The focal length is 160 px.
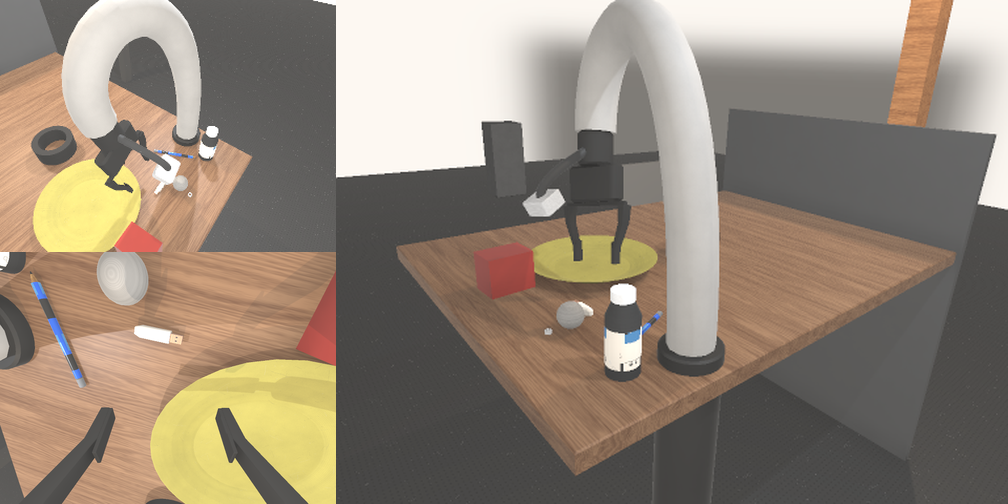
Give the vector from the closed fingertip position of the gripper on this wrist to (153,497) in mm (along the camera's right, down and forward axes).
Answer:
(-24, 185, 157)

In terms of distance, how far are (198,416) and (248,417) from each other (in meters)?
0.054

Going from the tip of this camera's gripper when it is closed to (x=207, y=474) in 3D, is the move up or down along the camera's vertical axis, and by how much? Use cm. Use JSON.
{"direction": "down", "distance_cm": 11.0}

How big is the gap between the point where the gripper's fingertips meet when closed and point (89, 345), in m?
0.125

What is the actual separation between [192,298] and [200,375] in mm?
76

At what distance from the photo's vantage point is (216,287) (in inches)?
5.27

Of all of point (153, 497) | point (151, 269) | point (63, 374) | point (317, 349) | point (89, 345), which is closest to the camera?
point (317, 349)

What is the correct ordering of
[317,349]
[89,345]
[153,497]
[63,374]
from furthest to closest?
[153,497]
[63,374]
[89,345]
[317,349]

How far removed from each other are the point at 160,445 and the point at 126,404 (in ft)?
0.220

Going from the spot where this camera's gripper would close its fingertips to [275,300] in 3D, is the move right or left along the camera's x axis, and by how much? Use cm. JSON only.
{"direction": "right", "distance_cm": 9.1}

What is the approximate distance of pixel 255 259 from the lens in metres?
0.122

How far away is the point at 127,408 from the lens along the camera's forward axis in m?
0.207

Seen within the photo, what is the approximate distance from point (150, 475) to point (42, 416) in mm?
195

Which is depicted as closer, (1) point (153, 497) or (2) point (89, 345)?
(2) point (89, 345)

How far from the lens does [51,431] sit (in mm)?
257

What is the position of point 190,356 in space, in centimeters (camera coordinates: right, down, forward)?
(2.4, -2.2, 16.2)

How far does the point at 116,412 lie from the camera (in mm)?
213

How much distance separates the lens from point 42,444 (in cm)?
27.7

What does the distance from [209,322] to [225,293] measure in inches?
1.04

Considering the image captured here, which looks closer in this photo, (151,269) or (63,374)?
(151,269)

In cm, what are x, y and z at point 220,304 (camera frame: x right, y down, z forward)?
(4.7, -6.5, 13.8)

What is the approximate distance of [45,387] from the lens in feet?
0.723

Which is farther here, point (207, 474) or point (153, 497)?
point (153, 497)

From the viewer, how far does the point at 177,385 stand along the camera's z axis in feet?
0.586

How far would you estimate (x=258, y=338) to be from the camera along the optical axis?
0.143m

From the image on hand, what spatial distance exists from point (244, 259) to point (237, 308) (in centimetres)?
3.6

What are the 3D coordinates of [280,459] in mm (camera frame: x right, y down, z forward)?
(135, 98, 187)
